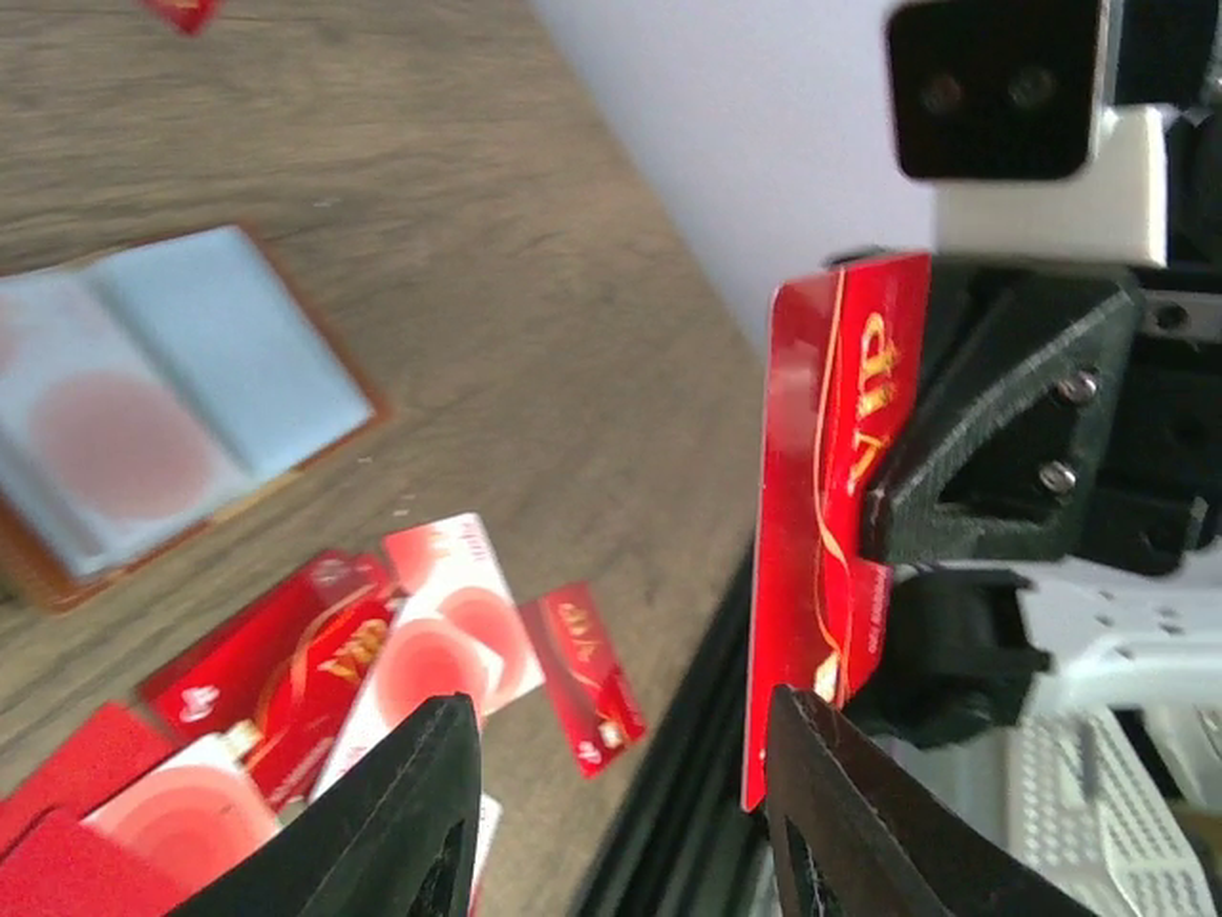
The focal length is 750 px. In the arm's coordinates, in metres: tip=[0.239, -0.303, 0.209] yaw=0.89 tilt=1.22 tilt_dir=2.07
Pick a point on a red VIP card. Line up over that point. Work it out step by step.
Red VIP card: pixel (583, 673)
Spot straight below the gripper: (118, 878)
Error right in the image ≈ 0.175 m
Error up in the image ≈ 0.105 m
Image right, in the arm's axes = (cos(yaw), sin(yaw)) = (cos(0.89), sin(0.89)) = (0.629, 0.777)
Image up, in the arm's axes = (-sin(yaw), cos(yaw)) = (-0.777, 0.629)
Move = error right × image right + error up × image up = 0.175 × (0.629, 0.777) + 0.105 × (-0.777, 0.629) = (0.028, 0.202) m
Target = tip + move = (0.239, -0.303) + (0.028, 0.202) = (0.267, -0.101) m
Length of the move = √(0.028² + 0.202²) = 0.204 m
Already lined up (within 0.02 m)? 0.204 ≥ 0.02, so no
